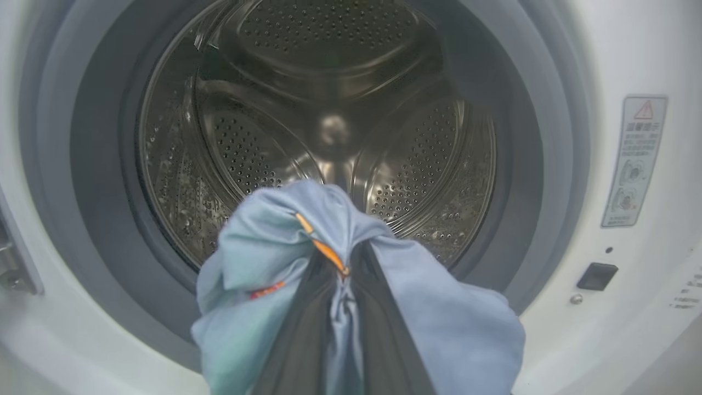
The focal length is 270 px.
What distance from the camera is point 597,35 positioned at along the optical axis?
11.5 centimetres

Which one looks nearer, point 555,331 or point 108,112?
point 108,112

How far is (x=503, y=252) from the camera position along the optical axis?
0.197 m

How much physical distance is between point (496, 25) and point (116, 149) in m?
0.223

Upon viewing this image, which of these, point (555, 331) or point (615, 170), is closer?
point (615, 170)

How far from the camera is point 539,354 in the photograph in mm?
211

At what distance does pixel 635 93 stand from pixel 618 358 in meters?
0.206

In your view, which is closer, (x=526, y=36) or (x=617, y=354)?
(x=526, y=36)

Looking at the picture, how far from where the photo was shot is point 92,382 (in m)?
0.188

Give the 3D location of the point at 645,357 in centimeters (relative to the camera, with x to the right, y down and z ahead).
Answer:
(24.3, 13.8, 20.5)

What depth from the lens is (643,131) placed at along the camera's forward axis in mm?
136

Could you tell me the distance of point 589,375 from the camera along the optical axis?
204mm

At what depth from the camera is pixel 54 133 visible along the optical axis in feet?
0.386

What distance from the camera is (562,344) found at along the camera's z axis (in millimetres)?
206

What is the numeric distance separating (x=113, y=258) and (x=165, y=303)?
0.057m

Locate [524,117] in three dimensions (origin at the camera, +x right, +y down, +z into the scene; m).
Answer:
(0.094, -0.040, 0.146)

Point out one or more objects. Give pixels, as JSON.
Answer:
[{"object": "steel drum", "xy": [329, 109]}, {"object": "light-blue garment", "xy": [263, 264]}]

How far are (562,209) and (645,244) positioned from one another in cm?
7.4
